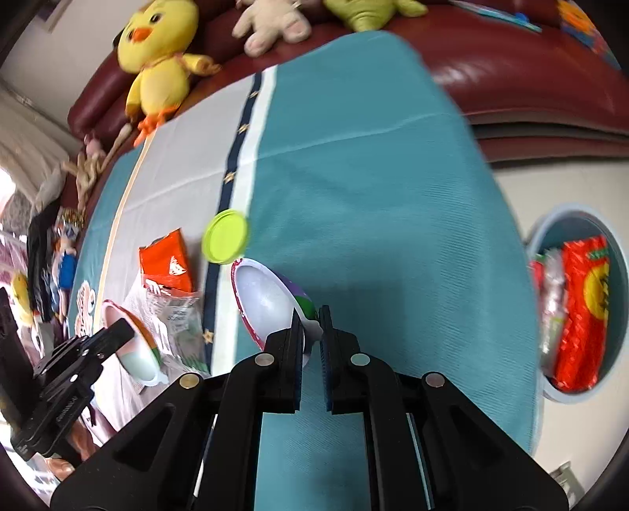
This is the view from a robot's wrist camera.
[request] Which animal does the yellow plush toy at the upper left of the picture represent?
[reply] Duck
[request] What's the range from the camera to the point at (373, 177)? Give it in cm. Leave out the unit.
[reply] 19.2
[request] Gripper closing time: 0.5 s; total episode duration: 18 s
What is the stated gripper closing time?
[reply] The stated gripper closing time is 0.5 s.
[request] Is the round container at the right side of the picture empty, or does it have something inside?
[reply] It has something inside
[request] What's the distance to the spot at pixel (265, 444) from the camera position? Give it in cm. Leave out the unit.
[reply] 15.3
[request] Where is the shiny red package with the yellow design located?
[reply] In the round bin
